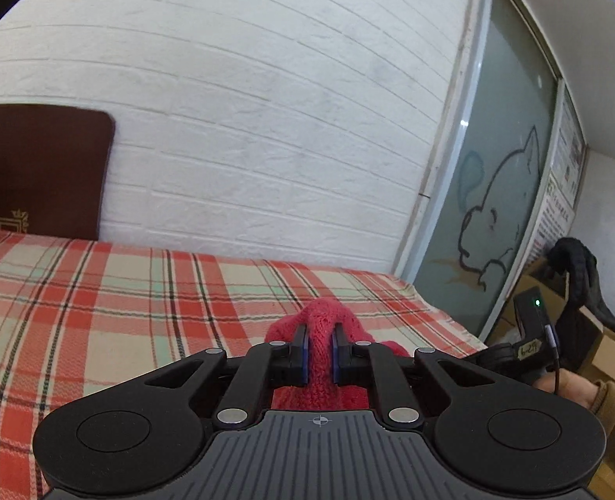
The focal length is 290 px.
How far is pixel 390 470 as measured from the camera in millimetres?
41

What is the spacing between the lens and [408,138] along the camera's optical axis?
74.4cm

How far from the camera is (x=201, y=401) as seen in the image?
6.9 cm

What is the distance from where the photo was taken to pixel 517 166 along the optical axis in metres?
1.034

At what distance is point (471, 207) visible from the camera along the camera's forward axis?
37.61 inches

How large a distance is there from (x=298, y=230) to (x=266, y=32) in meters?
0.465

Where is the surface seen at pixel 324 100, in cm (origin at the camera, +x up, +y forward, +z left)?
(33.8, 60.1, -3.6)

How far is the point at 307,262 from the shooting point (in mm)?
742

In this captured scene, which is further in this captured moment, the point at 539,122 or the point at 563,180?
the point at 563,180

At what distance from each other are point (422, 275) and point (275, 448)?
99.0cm

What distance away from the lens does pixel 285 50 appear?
0.517 metres

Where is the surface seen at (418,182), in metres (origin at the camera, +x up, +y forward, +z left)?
(0.205, 0.819, -0.330)

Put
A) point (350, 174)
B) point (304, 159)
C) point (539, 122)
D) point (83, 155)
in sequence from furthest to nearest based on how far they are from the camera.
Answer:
1. point (539, 122)
2. point (350, 174)
3. point (304, 159)
4. point (83, 155)

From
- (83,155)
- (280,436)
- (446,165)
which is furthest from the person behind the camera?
(446,165)

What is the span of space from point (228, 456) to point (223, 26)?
0.647 metres

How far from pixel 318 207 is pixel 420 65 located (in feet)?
1.709

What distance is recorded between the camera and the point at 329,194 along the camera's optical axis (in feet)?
2.292

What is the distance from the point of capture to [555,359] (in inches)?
7.32

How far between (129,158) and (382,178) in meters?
0.610

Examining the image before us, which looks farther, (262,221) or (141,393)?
(262,221)

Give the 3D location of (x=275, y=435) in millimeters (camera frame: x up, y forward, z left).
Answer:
(-38, 51, 7)

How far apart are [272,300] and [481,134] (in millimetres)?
912
